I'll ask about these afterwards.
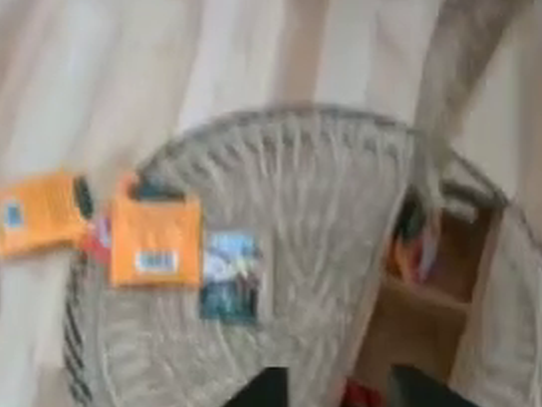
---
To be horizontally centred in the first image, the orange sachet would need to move right.
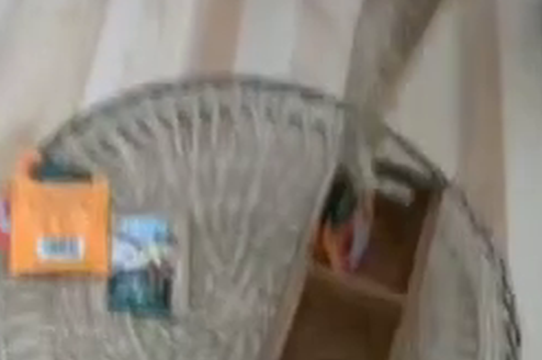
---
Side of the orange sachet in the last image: left.
